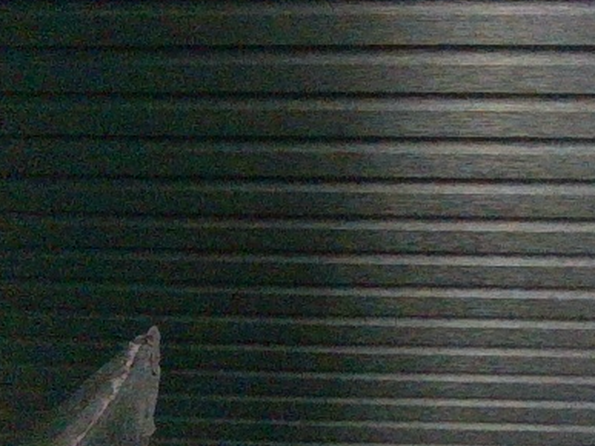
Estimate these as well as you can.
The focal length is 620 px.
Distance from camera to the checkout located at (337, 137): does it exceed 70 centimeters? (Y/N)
N.
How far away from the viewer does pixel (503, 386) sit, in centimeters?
Estimated at 37.5 centimeters.
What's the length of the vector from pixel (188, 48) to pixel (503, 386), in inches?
About 10.6 inches.
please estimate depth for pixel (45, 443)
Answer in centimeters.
Its depth is about 7.8 centimeters.
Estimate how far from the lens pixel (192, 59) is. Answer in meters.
I'd say 0.284 meters.
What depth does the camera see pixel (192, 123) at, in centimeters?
Depth: 30.0 centimeters.
